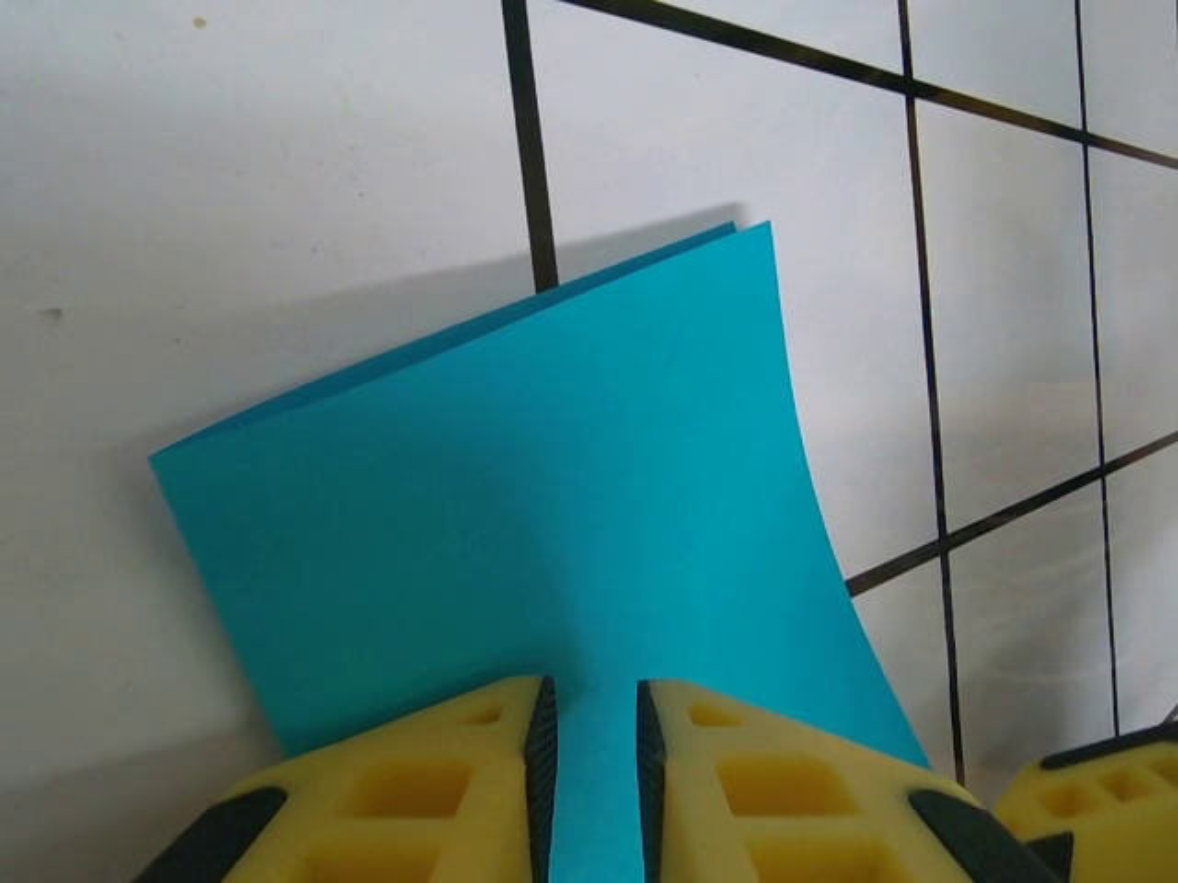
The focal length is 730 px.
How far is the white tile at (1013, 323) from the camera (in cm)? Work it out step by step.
Real size: about 9.5 cm
Edge pixels: (999, 124), (1026, 496)
Size in the image = sqrt((1026 - 999)^2 + (496 - 124)^2) = 373 px
Distance from the camera = focal length * real size / size in the image = 730 * 9.5 / 373 = 18.6 cm
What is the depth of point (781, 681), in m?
0.13
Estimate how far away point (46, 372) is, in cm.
6.5
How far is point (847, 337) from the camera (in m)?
0.14
